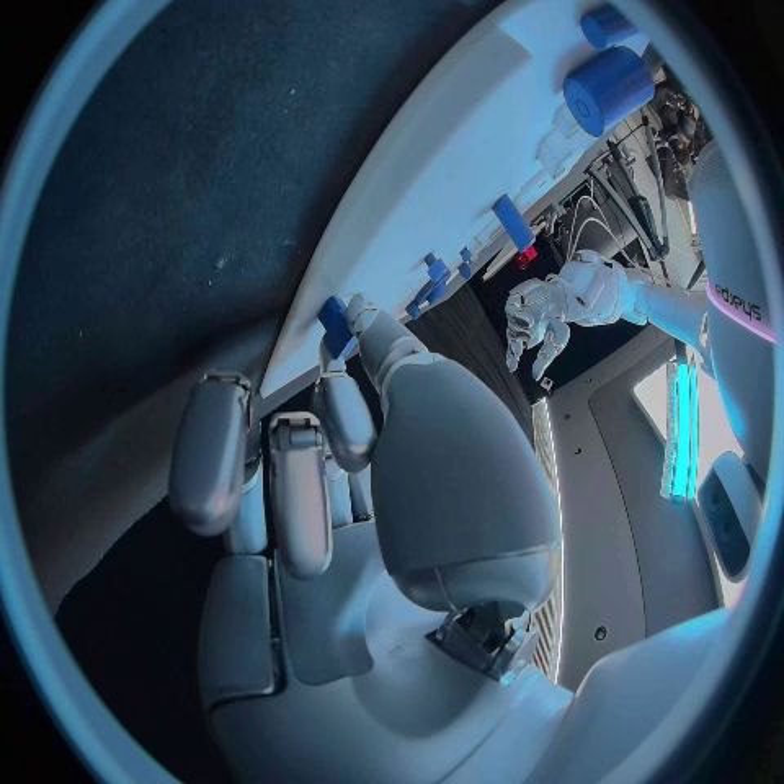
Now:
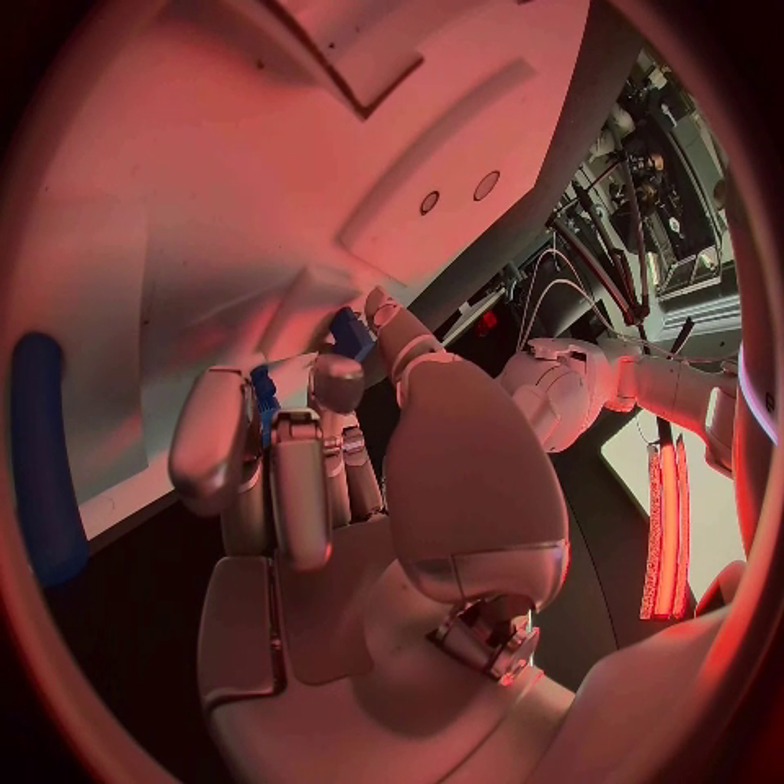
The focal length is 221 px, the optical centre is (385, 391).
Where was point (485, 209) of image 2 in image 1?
[554, 180]
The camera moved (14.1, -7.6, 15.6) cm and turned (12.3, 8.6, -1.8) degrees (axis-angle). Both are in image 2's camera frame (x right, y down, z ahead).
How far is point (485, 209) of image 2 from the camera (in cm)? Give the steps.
Match in image 1: (554, 180)
Lens distortion: too large to triangulate
Depth by eye ≈ 13.7 cm
